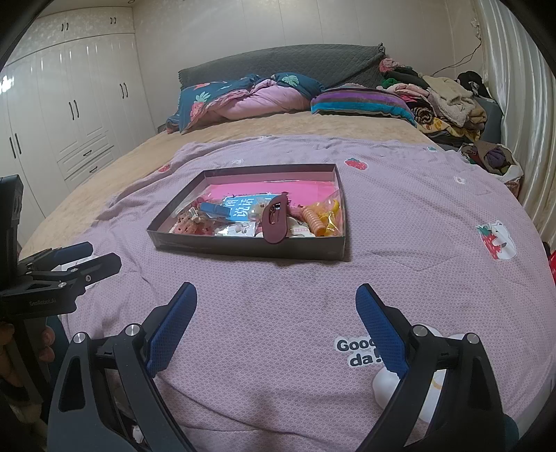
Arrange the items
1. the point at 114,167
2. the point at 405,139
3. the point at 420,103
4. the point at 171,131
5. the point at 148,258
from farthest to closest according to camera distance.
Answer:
1. the point at 171,131
2. the point at 420,103
3. the point at 114,167
4. the point at 405,139
5. the point at 148,258

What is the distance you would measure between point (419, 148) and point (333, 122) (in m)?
0.48

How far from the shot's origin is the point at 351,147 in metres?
0.57

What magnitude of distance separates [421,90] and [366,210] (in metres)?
1.61

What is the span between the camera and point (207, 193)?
0.46m

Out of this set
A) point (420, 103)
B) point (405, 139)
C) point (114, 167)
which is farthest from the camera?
point (420, 103)

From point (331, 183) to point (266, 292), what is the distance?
0.915 ft

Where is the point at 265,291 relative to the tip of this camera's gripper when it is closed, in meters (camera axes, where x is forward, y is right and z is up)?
(0.111, -0.014, -0.037)

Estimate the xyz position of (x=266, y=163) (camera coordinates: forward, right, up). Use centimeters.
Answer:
(52.9, -2.4, 16.6)

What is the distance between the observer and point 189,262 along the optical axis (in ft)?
0.95

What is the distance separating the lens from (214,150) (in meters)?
0.69

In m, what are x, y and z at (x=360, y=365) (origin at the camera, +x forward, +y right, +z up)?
(0.158, 0.079, -0.128)

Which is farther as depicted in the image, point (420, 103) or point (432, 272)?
point (420, 103)

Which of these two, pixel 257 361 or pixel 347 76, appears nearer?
pixel 257 361

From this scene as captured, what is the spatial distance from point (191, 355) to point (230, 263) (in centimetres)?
13.5

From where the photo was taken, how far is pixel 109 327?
0.668 feet

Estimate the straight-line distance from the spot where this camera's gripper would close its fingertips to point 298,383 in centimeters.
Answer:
10.8

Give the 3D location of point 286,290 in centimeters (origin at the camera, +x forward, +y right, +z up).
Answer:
(24.0, 1.2, -7.1)

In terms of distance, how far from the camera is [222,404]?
5.53 inches

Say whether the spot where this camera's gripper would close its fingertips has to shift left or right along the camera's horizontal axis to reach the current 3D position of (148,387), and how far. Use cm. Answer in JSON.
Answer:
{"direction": "left", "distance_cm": 4.0}

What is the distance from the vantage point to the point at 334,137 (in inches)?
27.72

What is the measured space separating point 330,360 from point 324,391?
0.03m

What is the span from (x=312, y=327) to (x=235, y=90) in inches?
55.70

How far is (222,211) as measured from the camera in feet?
1.09

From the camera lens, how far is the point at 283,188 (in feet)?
1.39

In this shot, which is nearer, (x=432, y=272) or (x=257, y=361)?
(x=257, y=361)

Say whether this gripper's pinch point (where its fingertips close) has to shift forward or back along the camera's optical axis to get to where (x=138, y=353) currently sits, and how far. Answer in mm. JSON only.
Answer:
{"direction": "back", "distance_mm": 72}
